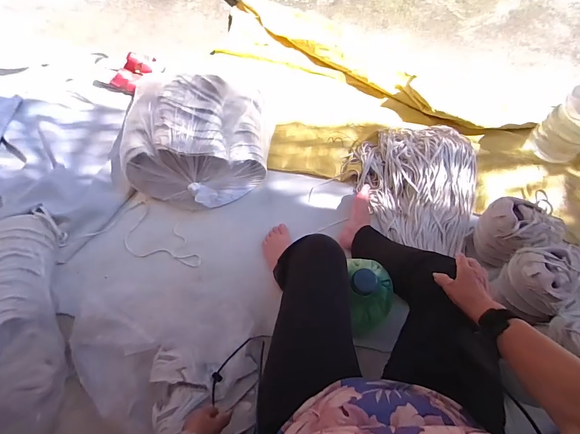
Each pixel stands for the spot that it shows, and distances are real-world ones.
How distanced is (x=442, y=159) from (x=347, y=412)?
0.833 m

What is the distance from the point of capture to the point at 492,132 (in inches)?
44.36

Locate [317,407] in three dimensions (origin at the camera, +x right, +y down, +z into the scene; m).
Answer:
(0.037, 0.241, 0.428)

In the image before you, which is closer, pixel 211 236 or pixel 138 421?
pixel 138 421

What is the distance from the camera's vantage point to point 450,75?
1373mm

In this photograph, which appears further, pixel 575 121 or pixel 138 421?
pixel 575 121

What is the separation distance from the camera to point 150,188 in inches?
42.94

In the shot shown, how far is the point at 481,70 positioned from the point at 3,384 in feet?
6.443

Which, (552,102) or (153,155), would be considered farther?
(552,102)

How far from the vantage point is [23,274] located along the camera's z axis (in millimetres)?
911

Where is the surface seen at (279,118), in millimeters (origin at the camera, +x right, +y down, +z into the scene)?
(-36, -379, 1218)

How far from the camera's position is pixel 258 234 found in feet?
3.459

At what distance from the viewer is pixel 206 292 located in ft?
3.131

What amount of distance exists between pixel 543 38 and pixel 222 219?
69.72 inches

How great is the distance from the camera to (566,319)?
0.613 meters

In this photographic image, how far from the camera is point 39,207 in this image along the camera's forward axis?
1.027 m

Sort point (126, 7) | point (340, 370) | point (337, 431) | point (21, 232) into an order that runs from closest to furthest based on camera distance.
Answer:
point (337, 431) < point (340, 370) < point (21, 232) < point (126, 7)

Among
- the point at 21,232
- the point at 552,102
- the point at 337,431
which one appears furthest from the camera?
the point at 552,102

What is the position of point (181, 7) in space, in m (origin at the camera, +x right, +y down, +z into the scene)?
(-0.512, -1.005, 1.529)

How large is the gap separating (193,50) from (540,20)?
67.59 inches

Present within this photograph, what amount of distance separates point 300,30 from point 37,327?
4.478ft

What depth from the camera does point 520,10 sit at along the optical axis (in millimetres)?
1506

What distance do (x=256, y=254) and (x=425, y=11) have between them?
1.485m
